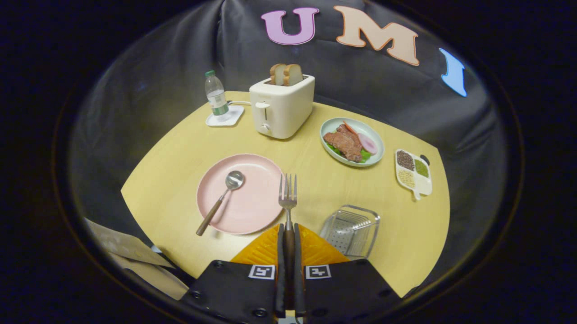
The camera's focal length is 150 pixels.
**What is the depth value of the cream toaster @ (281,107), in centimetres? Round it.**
Approximately 33 cm

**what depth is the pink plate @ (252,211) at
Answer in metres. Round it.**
Approximately 0.30 m

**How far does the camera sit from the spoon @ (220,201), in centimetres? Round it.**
Approximately 28 cm

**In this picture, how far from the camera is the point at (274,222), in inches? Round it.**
Approximately 12 in

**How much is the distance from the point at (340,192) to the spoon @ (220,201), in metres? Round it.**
Approximately 0.28 m

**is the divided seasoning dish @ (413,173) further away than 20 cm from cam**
Yes

